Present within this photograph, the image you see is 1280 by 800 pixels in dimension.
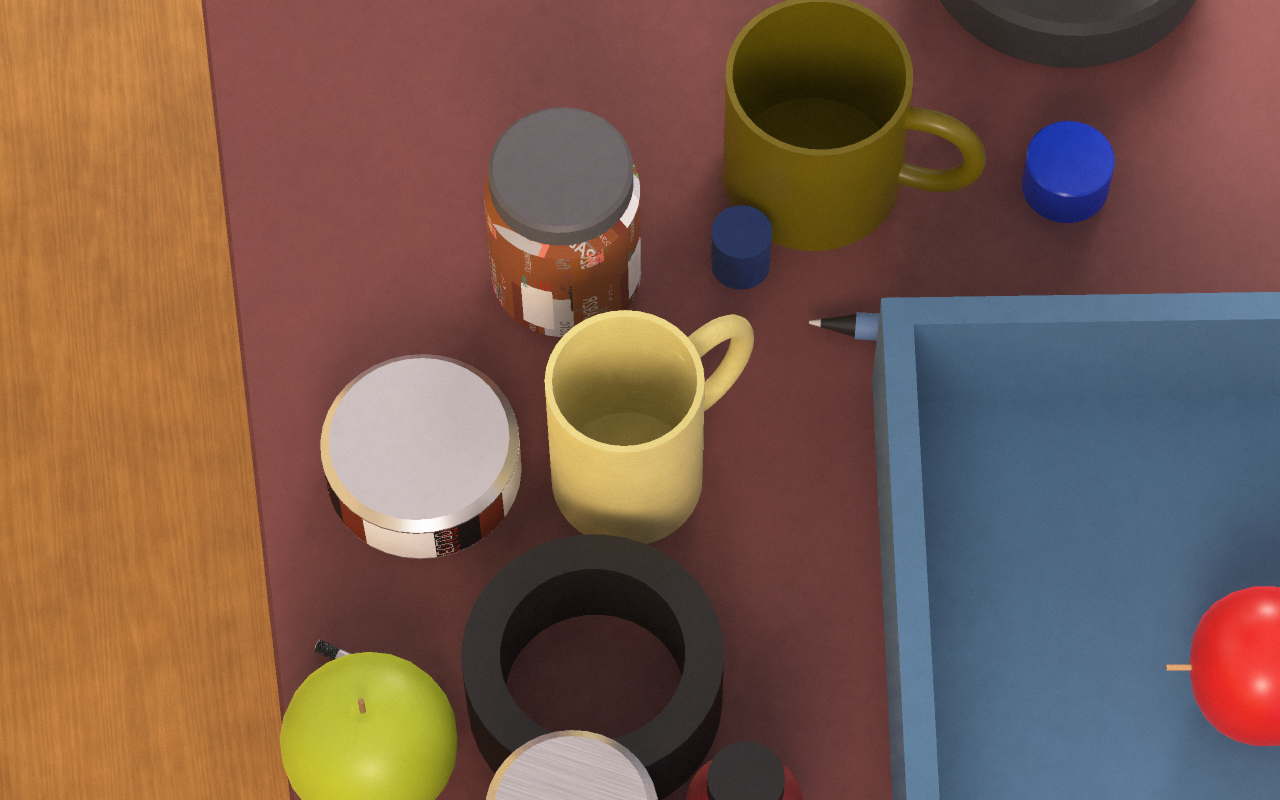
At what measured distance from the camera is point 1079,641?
4.844 ft

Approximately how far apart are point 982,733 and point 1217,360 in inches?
7.57

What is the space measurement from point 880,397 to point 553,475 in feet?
0.470

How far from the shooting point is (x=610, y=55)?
1613 mm

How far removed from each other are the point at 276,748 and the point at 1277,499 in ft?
3.027

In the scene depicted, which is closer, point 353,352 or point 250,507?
point 353,352

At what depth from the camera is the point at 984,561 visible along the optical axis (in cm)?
149.3

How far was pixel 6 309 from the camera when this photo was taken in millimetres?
2399

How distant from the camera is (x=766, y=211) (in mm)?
1547

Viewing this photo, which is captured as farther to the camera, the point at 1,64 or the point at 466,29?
the point at 1,64

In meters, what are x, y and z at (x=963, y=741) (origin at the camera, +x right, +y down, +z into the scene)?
(0.135, 0.143, 1.456)

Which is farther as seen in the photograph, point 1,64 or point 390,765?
point 1,64

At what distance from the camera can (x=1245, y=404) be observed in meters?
1.526

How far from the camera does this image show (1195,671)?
1428mm

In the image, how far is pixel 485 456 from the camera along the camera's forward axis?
1482 mm

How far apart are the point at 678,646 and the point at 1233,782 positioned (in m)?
0.237

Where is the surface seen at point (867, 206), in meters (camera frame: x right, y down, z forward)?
(0.101, -0.086, 1.544)

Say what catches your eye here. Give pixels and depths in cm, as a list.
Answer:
- cylinder (741, 247): 153.4 cm
